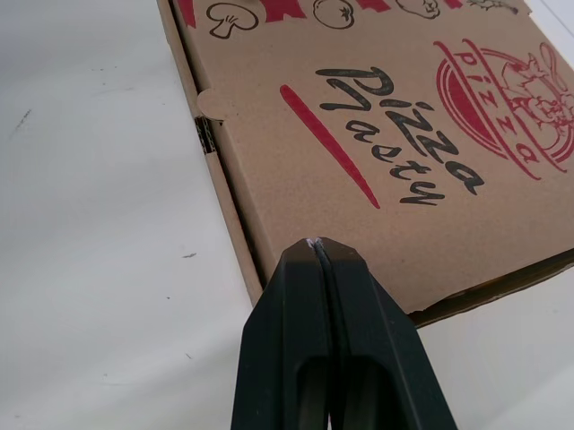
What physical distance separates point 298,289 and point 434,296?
60mm

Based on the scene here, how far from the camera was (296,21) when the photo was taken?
145 millimetres

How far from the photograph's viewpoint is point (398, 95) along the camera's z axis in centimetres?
14.1

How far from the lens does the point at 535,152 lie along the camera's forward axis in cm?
14.9

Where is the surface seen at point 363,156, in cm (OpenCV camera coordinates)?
(2.7, -2.1, 12.5)

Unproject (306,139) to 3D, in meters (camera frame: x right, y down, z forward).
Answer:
(0.006, -0.027, 0.123)

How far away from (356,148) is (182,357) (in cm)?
12.1

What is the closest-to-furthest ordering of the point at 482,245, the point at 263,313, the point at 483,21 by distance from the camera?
the point at 263,313, the point at 482,245, the point at 483,21

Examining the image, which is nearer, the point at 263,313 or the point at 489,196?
the point at 263,313

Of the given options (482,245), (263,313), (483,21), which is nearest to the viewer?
(263,313)

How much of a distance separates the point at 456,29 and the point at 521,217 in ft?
0.32

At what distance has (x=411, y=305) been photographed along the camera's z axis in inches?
4.20

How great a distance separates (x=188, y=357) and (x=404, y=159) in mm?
128

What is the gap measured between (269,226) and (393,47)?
0.332 feet

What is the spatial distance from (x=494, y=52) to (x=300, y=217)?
13.8 centimetres

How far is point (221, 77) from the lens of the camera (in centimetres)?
12.8

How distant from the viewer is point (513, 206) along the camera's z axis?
13.2 cm

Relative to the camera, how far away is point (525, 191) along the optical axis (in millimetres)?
137

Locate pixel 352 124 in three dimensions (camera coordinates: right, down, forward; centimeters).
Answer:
(2.3, -3.4, 12.9)

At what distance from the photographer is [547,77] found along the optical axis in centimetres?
17.0

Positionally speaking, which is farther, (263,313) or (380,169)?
(380,169)

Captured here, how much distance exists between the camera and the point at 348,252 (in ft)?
0.27
